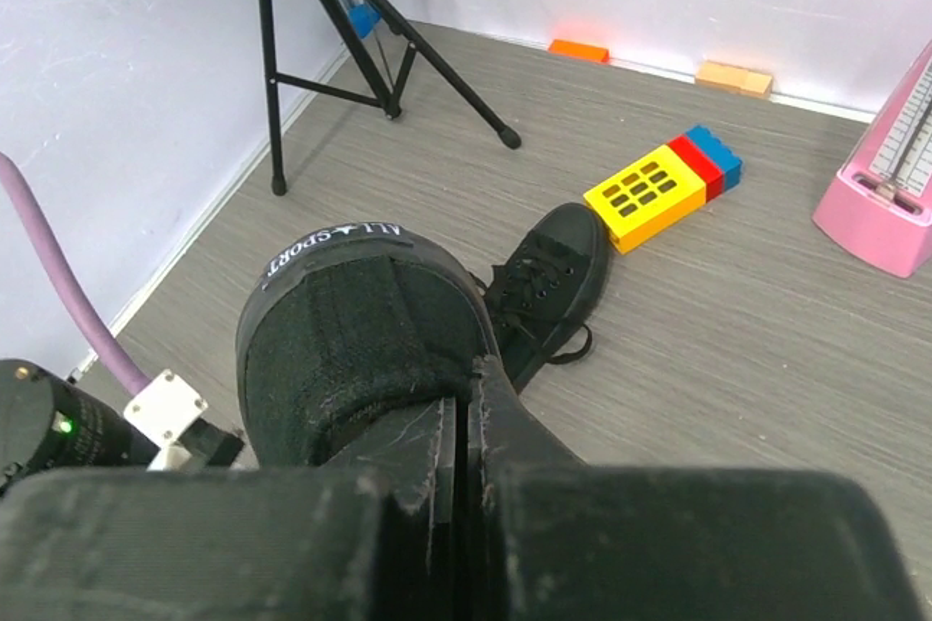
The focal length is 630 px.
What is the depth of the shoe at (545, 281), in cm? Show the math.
True size ≈ 12.2 cm
Edges: (523, 239), (584, 354)
Size in pixels = √((584 − 523)² + (354 − 239)²) = 130 px
Distance from the camera = focal length × true size / size in pixels = 630 × 12.2 / 130 = 59.1 cm
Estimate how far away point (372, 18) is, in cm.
89.7
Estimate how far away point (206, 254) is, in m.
0.779
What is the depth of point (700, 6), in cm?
61.8
